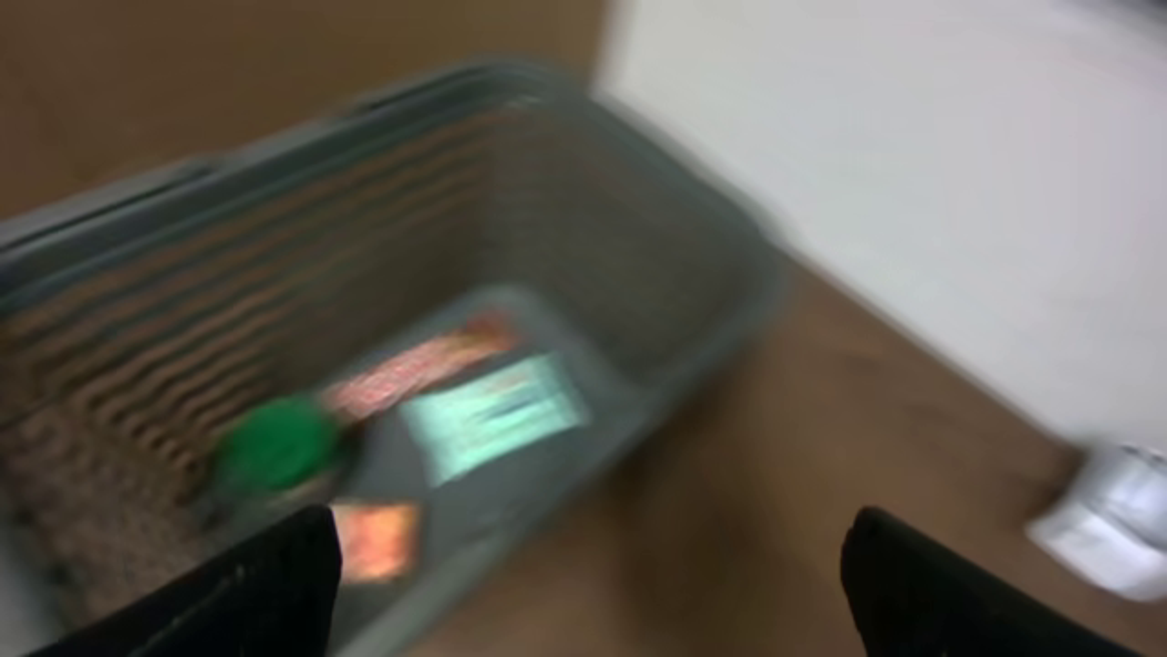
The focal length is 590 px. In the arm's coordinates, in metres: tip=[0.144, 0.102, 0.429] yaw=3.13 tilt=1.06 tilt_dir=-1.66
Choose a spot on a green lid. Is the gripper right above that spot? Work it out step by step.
Green lid: at (281, 440)
Spot straight below the gripper: below the picture
Offset right in the picture ≈ -0.181 m
Offset up in the picture ≈ 0.154 m
Picture right, in the arm's axes = (cos(yaw), sin(yaw)) = (cos(3.13), sin(3.13)) = (-1.000, 0.012)
Picture up, in the arm's axes = (-sin(yaw), cos(yaw)) = (-0.012, -1.000)
Move = offset right × picture right + offset up × picture up = -0.181 × (-1.000, 0.012) + 0.154 × (-0.012, -1.000) = (0.179, -0.156) m
Goal = tip + move = (0.144, 0.102) + (0.179, -0.156) = (0.323, -0.054) m
Length of the move = √(0.179² + (-0.156)²) = 0.237 m
Lined up (within 0.02 m)? 0.237 ≥ 0.02, so no
